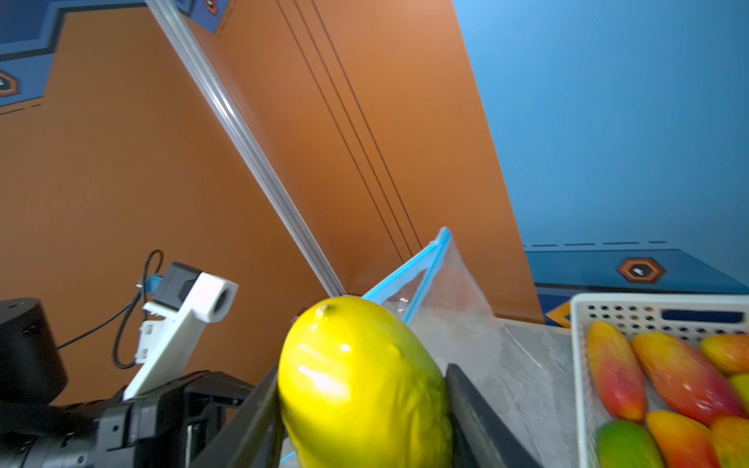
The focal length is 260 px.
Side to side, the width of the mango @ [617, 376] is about 5.8cm.
